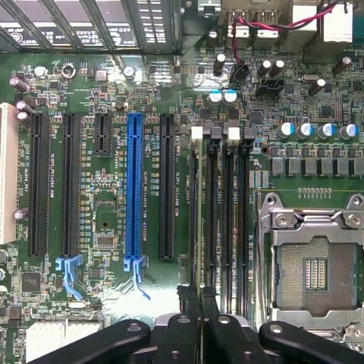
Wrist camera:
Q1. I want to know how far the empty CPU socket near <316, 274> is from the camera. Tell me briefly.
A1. The distance from the camera to the empty CPU socket near <316, 274> is 18.8 cm.

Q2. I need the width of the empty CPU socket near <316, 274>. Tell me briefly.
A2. Measured across, the empty CPU socket near <316, 274> comes to 4.5 cm.

